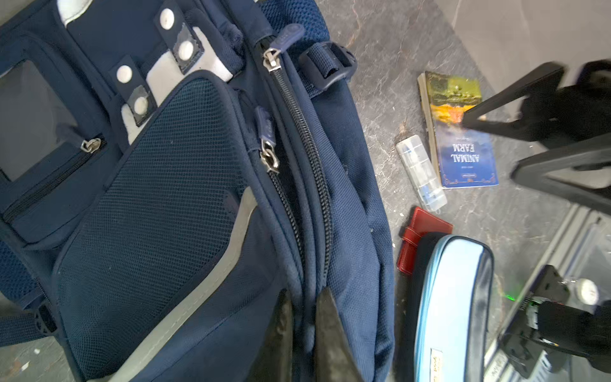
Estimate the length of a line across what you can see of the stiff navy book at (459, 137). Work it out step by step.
True span ≈ 21.2 cm
Edges: (448, 75), (468, 187)
Span in pixels = √((468 − 448)² + (187 − 75)²) = 114 px
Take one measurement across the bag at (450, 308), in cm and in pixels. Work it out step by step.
True span ≈ 11.7 cm
Edges: (408, 305), (488, 312)
Span in pixels = √((488 − 408)² + (312 − 305)²) = 80 px
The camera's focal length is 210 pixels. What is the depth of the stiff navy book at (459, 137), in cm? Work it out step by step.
Distance = focal length × true span ÷ span in pixels = 210 × 21.2 ÷ 114 = 39.1 cm
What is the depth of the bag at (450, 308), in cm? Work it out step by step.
Distance = focal length × true span ÷ span in pixels = 210 × 11.7 ÷ 80 = 30.7 cm
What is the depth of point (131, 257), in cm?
14.7
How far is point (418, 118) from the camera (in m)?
0.41
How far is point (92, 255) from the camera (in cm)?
16.1
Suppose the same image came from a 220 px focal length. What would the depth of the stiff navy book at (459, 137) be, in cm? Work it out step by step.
Distance = focal length × true span ÷ span in pixels = 220 × 21.2 ÷ 114 = 40.9 cm
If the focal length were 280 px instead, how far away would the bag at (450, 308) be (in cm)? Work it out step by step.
Distance = focal length × true span ÷ span in pixels = 280 × 11.7 ÷ 80 = 41.0 cm
